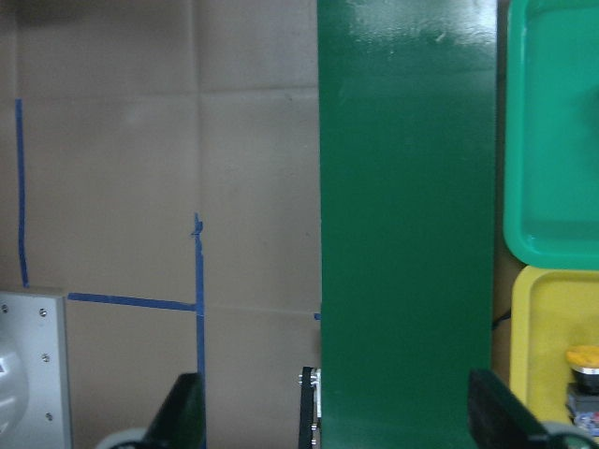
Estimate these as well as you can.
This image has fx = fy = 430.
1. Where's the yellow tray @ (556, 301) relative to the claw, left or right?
right
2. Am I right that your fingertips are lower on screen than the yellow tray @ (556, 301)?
yes
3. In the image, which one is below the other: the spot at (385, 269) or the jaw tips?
the jaw tips
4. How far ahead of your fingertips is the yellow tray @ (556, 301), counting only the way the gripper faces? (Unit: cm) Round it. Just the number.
25
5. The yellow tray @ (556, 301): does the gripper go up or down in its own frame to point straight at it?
down
